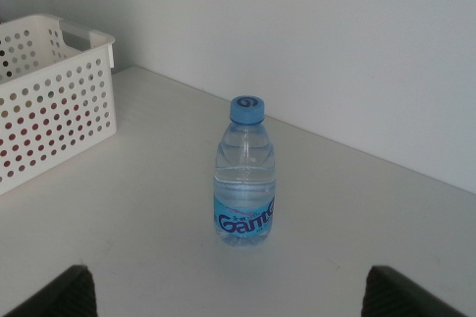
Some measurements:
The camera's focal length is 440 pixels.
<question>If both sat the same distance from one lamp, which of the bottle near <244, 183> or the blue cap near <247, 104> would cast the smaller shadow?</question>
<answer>The blue cap</answer>
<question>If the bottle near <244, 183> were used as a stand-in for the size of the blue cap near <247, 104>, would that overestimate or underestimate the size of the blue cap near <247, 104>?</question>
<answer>Overestimate</answer>
